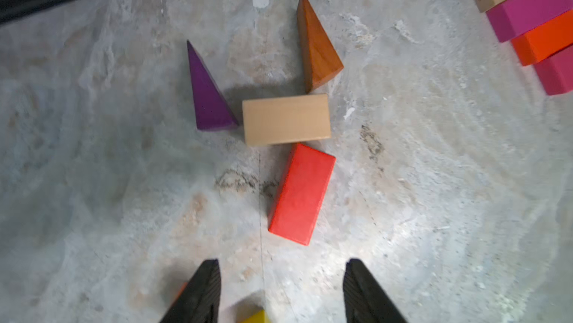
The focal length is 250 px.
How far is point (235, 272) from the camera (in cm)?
19.1
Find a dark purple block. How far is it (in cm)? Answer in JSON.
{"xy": [213, 114], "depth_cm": 16.7}
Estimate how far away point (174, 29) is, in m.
0.20
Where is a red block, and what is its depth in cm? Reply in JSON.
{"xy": [311, 166], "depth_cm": 17.5}
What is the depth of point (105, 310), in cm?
18.4
